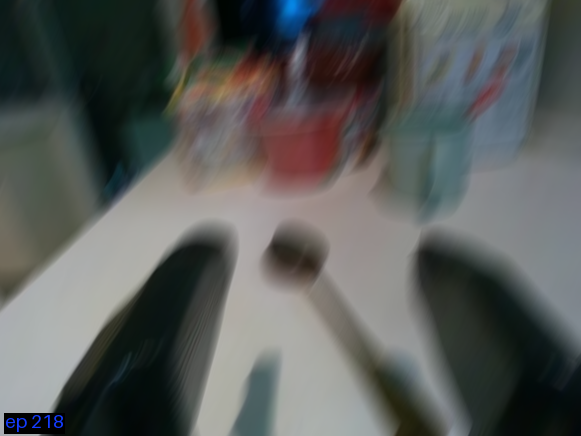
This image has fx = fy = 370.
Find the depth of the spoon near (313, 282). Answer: I'd estimate 259 mm.
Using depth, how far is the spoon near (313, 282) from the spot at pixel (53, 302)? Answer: About 199 mm.
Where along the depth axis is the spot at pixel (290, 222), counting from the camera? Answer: Estimated at 366 mm.
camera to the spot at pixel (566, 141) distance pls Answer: 441 mm.
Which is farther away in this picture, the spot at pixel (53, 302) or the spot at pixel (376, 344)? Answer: That would be the spot at pixel (53, 302).
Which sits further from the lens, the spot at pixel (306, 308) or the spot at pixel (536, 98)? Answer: The spot at pixel (536, 98) is deeper.
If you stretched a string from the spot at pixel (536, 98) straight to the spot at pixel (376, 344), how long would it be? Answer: I'd say 459 mm.
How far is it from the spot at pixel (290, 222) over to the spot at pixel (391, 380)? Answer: They're about 209 mm apart.
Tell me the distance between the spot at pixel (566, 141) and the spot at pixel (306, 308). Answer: Around 409 mm, point to point.
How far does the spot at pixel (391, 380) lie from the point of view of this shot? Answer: The depth is 178 mm.
